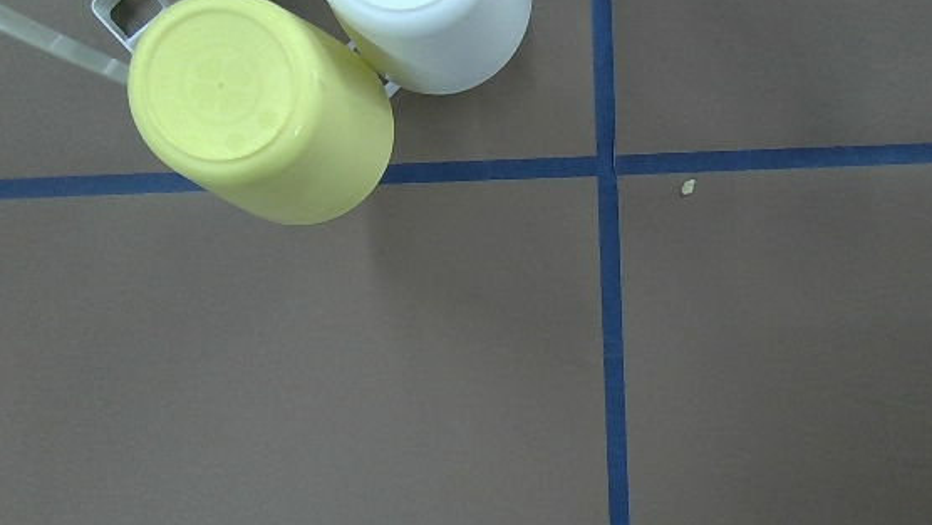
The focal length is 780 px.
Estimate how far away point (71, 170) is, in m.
0.386
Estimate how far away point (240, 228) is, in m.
0.385
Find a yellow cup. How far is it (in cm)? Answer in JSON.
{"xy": [248, 101], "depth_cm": 22.6}
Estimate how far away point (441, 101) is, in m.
0.382
